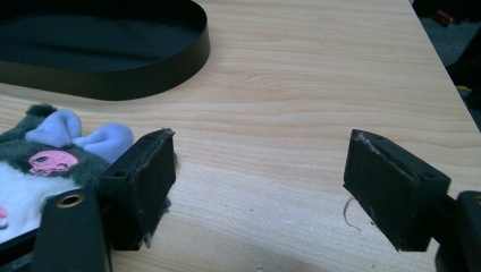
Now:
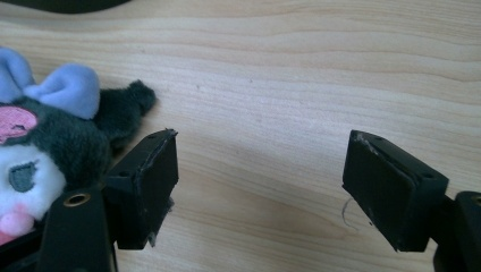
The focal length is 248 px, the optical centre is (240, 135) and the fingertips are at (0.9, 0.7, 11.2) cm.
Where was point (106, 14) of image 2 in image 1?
[142, 100]
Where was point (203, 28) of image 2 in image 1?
[221, 110]
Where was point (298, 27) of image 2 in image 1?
[300, 109]
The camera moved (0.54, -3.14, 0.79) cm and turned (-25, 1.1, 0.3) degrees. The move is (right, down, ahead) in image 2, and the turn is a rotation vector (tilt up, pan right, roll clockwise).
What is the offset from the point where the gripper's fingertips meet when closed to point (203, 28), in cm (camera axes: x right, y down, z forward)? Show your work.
In image 1: (221, 110)
Lens distortion: small
Without the rotation = (221, 110) rotated by (25, -1.1, -0.3) degrees = (212, -13)
Shift in y = -13 − 28 = -41 px
Pixels from centre = -13 − 135 = -148 px
Depth = (focal length × move down − pixels from centre × move ahead) ÷ shift = (248 × (-3.14) − (-148) × 0.79) ÷ (-41) = (-778.72 − (-116.92)) ÷ (-41) = -661.8 ÷ (-41) = 16.1 cm
Right of the camera = (x − centre x) × depth ÷ focal length = (203 − 240) × 16.1 ÷ 248 = -2.4 cm
Down from the camera = (y − centre y) × depth ÷ focal length = (28 − 135) × 16.1 ÷ 248 = -6.9 cm
From the fingertips = (right, down, depth) − fingertips = (-2.4, -6.9, 16.1) − (0.9, 0.7, 11.2) = (-3.3, -7.6, 4.9) cm
Is that point where the fingertips would close? no
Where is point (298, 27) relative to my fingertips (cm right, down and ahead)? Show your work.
In image 1: (300, 109)
Lens distortion: small
Without the rotation = (300, 109) rotated by (25, -1.1, -0.3) degrees = (304, -14)
Shift in y = -14 − 27 = -41 px
Pixels from centre = -14 − 135 = -149 px
Depth = (focal length × move down − pixels from centre × move ahead) ÷ shift = (248 × (-3.14) − (-149) × 0.79) ÷ (-41) = (-778.72 − (-117.71)) ÷ (-41) = -661.01 ÷ (-41) = 16.1 cm
Right of the camera ≈ 3.9 cm
Down from the camera ≈ -7.1 cm
From the fingertips = (right, down, depth) − fingertips = (3.9, -7.1, 16.1) − (0.9, 0.7, 11.2) = (3.0, -7.8, 4.9) cm
Is that point where the fingertips would close? no
